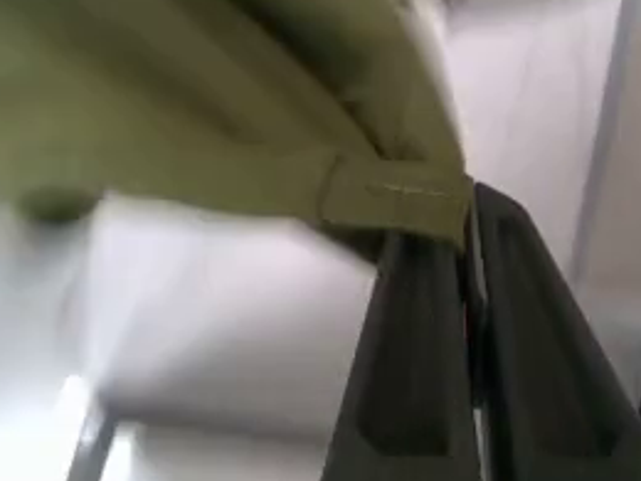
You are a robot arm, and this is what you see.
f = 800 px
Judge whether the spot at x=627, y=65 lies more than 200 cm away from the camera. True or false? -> false
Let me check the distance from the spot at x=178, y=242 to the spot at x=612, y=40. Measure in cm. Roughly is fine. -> roughly 63 cm
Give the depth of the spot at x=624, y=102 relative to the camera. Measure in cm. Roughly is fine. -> roughly 98 cm
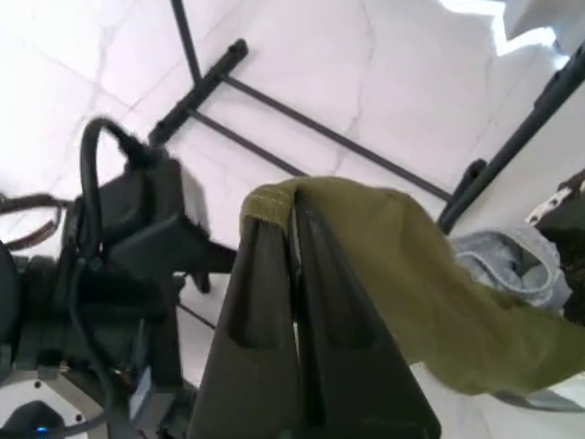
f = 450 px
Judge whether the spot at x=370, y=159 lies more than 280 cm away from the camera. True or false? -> false
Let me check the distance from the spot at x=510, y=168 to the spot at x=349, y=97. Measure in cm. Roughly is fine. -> roughly 44 cm
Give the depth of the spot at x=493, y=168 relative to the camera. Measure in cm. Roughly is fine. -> roughly 80 cm
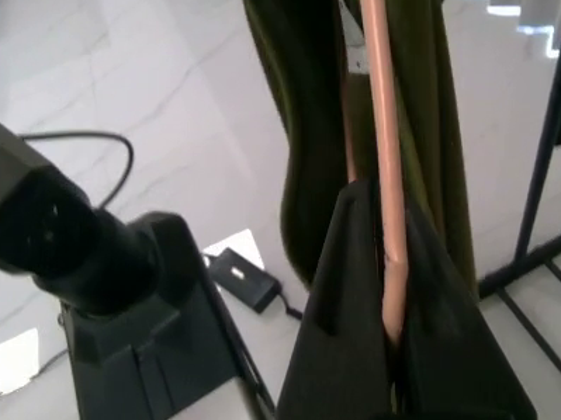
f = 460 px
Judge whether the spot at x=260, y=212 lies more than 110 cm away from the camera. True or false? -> true
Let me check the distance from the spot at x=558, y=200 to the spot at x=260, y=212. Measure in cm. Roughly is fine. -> roughly 84 cm
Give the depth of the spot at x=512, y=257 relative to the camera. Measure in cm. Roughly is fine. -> roughly 109 cm
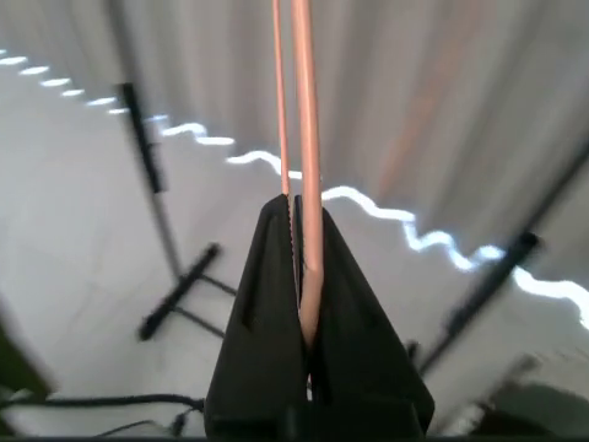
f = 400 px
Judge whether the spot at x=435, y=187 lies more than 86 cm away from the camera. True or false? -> true
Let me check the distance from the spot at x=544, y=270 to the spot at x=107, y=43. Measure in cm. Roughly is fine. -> roughly 191 cm
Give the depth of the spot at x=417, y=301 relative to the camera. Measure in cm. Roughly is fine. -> roughly 133 cm
